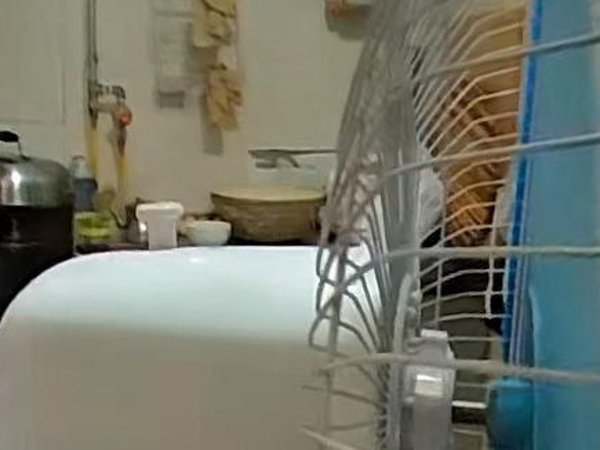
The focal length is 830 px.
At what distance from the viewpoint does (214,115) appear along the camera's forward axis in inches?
111.98

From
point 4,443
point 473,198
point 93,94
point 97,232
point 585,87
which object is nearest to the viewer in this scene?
point 4,443

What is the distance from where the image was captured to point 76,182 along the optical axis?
2532mm

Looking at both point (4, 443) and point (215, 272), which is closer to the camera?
point (4, 443)

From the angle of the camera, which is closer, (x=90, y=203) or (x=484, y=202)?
(x=484, y=202)

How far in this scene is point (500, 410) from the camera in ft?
0.948

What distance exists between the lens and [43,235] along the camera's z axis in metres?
1.717

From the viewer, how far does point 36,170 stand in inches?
70.84

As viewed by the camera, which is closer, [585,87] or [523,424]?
[523,424]

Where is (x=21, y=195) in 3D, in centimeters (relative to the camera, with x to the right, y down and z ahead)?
(-56.6, -6.0, 168.4)

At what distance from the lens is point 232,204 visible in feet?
8.873

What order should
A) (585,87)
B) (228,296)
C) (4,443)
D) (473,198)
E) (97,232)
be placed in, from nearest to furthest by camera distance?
(4,443)
(228,296)
(585,87)
(473,198)
(97,232)

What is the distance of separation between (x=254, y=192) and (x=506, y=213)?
2.137 m

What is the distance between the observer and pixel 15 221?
168.6cm

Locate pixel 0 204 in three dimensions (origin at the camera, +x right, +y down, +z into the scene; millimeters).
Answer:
(-604, -40, 1673)

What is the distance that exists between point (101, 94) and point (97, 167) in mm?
311

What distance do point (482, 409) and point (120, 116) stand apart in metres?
2.716

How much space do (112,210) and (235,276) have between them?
7.713ft

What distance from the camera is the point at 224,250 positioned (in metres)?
0.322

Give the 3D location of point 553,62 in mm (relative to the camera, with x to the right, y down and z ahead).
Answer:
(116, -74, 384)

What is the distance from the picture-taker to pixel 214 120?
9.455ft

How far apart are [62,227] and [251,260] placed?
1527 mm
